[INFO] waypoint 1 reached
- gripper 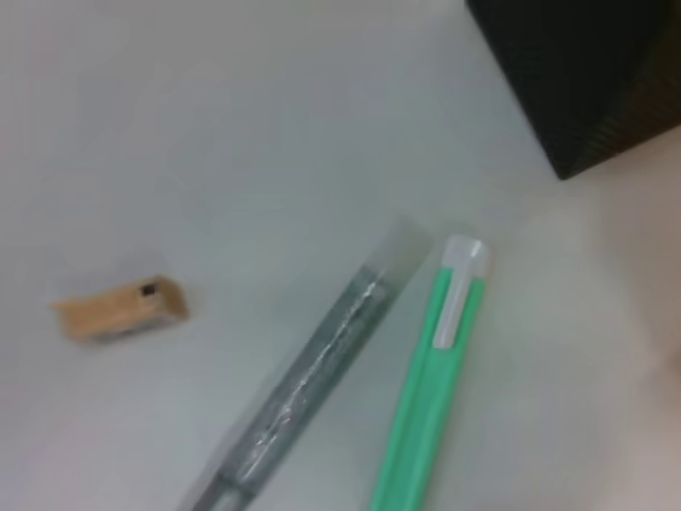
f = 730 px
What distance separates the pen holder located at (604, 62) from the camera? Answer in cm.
17.5 cm from the camera.
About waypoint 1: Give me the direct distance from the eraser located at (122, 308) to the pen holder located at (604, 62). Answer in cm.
My estimate is 15.1 cm.
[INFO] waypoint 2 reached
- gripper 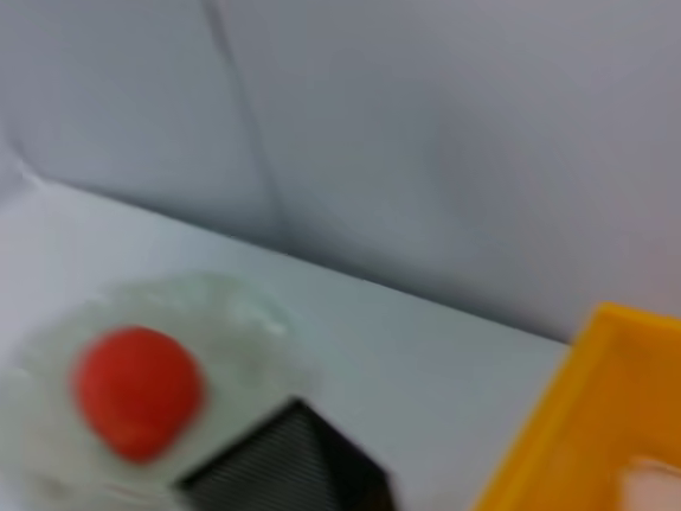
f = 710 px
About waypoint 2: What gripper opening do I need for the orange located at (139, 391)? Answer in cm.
It's about 8.5 cm across.
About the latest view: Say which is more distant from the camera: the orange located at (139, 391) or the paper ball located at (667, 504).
The orange is the farther one.
